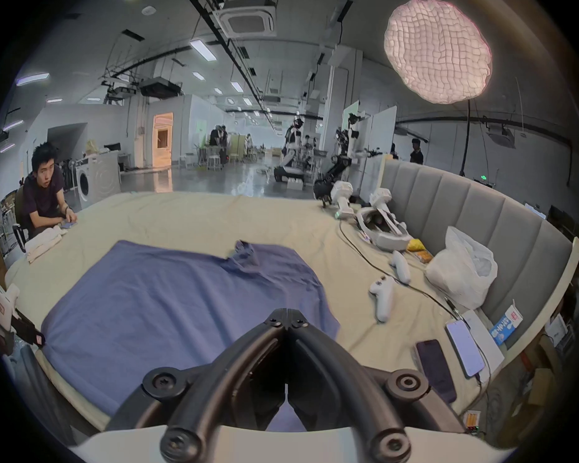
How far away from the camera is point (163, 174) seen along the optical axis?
4.32 meters

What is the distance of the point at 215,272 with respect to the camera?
1.324ft

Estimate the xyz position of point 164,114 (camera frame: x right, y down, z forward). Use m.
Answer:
(-4.955, -4.686, 4.816)

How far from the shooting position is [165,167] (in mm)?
5243

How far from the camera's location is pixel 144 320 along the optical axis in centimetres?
23.5

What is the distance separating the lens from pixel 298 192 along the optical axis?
331.6 cm

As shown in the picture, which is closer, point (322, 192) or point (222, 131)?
point (322, 192)

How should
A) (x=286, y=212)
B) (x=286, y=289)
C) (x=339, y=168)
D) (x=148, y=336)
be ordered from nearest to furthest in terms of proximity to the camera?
(x=148, y=336) → (x=286, y=289) → (x=286, y=212) → (x=339, y=168)

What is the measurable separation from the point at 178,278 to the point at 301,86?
26.447ft

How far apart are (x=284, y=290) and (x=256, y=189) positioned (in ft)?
10.24

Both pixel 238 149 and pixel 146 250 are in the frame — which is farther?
pixel 238 149

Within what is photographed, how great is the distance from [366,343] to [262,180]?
4247 millimetres

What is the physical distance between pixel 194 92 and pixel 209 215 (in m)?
7.83

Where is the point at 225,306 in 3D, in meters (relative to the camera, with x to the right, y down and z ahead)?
(-0.130, 0.151, 0.321)

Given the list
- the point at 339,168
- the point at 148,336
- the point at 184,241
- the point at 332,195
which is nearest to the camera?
the point at 148,336

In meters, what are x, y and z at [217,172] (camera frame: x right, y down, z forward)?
(-2.068, -1.698, 4.635)

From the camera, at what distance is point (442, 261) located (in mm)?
439

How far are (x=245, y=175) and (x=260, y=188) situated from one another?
52.83 inches

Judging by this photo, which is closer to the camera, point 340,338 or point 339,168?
point 340,338

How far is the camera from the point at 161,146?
5.52 metres

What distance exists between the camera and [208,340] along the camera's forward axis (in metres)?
0.24

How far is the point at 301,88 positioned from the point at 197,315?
8157 mm

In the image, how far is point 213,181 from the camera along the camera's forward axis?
3.71 meters
